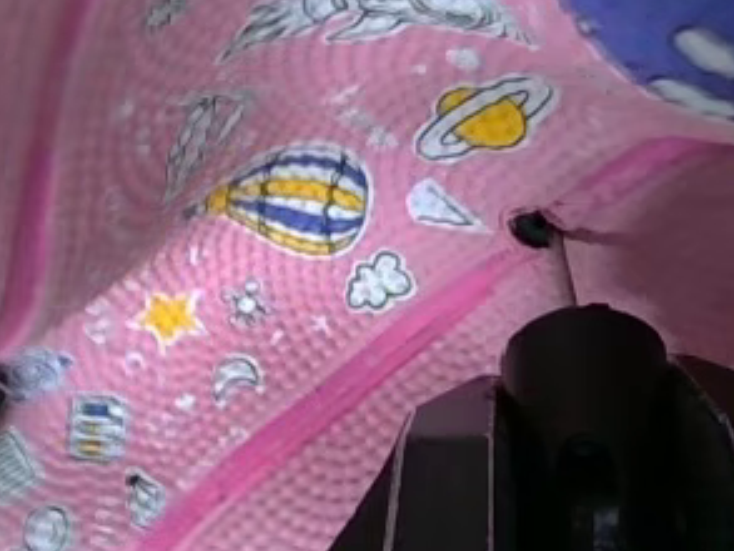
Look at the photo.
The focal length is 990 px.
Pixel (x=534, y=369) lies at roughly 9.1 centimetres from the camera.
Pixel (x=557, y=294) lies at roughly 11.9 centimetres from the camera.
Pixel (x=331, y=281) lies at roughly 12.5 centimetres from the camera.
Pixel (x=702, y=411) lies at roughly 7.9 centimetres from the camera.
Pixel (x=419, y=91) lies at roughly 10.6 centimetres from the camera.
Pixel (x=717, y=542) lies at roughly 7.2 centimetres from the camera.
